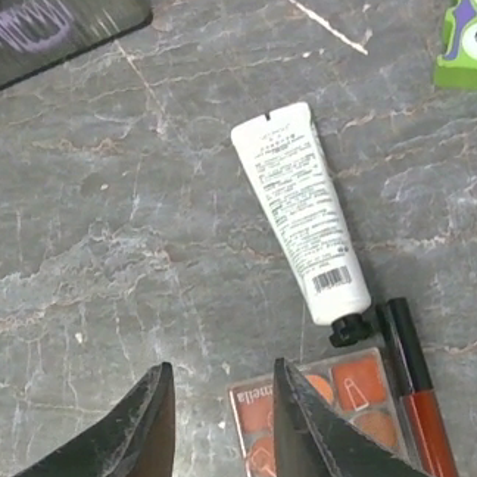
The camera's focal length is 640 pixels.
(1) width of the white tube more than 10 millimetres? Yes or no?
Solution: Yes.
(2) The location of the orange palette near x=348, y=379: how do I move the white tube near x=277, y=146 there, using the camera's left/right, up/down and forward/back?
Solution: Right by 26 millimetres / down by 101 millimetres / back by 30 millimetres.
